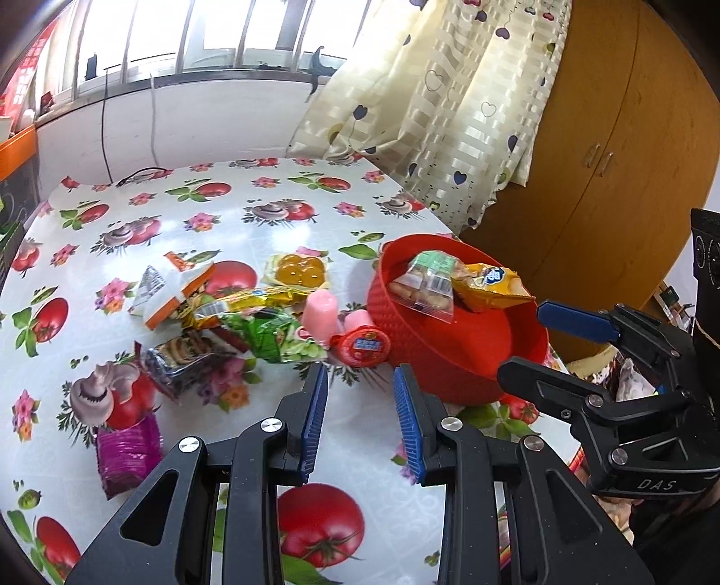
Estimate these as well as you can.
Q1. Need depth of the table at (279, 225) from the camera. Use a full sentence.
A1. The z-distance from the camera to the table at (279, 225) is 37.5 cm.

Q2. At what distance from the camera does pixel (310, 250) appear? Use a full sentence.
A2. In this image, the depth of pixel (310, 250) is roughly 35.0 cm.

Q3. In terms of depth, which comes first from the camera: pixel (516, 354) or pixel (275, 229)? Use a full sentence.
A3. Comparing pixel (516, 354) with pixel (275, 229), the nearer to the camera is pixel (516, 354).

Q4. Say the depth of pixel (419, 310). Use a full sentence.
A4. Pixel (419, 310) has a depth from the camera of 28.2 cm.

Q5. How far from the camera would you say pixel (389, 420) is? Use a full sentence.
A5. From the viewpoint of this photo, pixel (389, 420) is 21.7 cm away.

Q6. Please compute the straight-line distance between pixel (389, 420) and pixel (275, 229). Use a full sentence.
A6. The straight-line distance between pixel (389, 420) and pixel (275, 229) is 28.6 cm.

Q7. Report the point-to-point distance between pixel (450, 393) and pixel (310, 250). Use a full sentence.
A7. The 3D distance between pixel (450, 393) and pixel (310, 250) comes to 24.0 cm.

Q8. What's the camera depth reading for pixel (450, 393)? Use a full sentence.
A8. In this image, the depth of pixel (450, 393) is roughly 22.7 cm.

